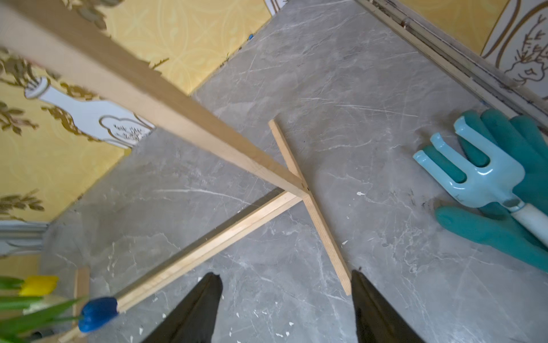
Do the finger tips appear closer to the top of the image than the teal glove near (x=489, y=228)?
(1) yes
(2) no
2
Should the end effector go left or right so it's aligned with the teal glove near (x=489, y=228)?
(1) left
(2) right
2
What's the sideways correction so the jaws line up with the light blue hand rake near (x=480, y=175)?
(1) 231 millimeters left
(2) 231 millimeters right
2
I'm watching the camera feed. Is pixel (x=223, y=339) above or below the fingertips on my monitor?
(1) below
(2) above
1
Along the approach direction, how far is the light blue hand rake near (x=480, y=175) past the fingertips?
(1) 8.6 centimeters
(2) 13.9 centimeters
2
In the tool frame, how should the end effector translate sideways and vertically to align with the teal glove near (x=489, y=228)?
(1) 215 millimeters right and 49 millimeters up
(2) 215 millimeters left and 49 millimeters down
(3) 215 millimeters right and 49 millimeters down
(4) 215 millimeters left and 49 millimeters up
3
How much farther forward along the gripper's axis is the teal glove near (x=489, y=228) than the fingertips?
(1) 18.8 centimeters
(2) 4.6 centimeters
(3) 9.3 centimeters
3
